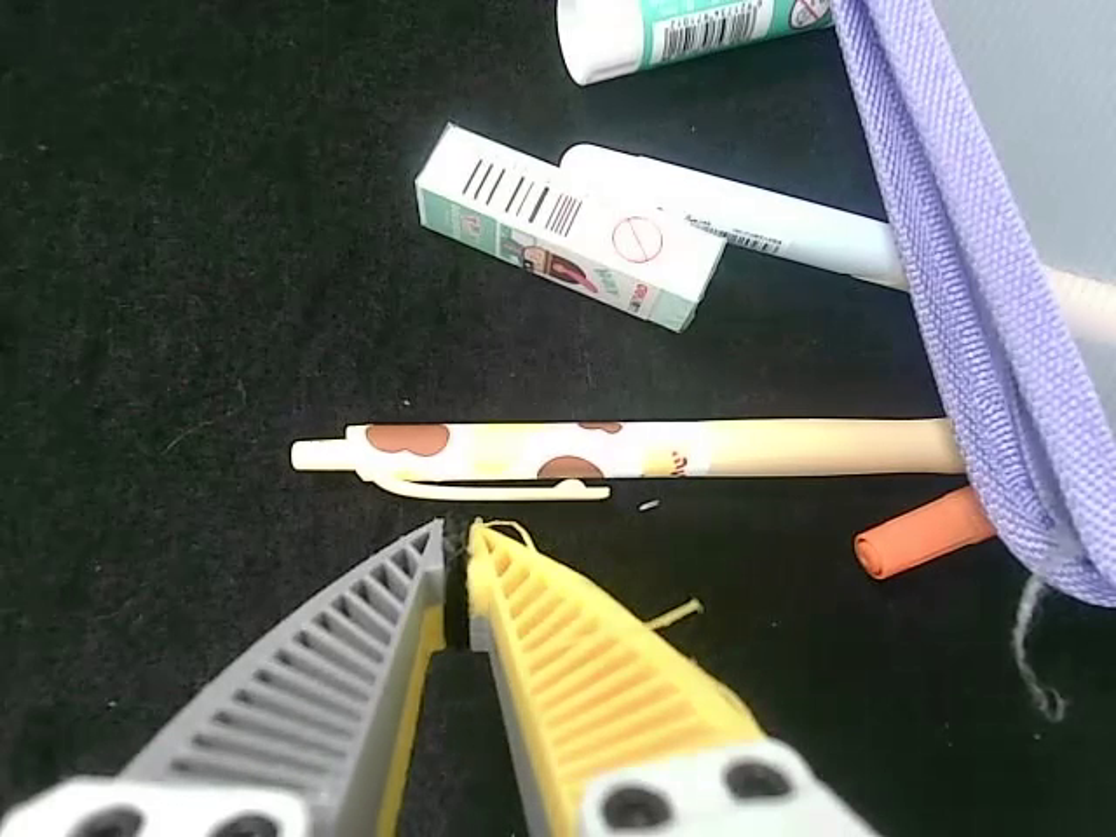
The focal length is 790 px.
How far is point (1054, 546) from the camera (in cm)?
14.2
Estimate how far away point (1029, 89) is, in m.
0.19
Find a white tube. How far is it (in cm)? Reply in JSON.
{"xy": [750, 217], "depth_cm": 16.9}
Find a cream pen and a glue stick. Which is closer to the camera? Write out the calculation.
Cream pen: pixel (646, 447), depth ≈ 15.5 cm
Glue stick: pixel (680, 32), depth ≈ 18.1 cm
Depths: 15.5 < 18.1
Closer to the camera: cream pen
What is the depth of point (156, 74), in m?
0.18
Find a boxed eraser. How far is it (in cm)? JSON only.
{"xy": [567, 229], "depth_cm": 16.1}
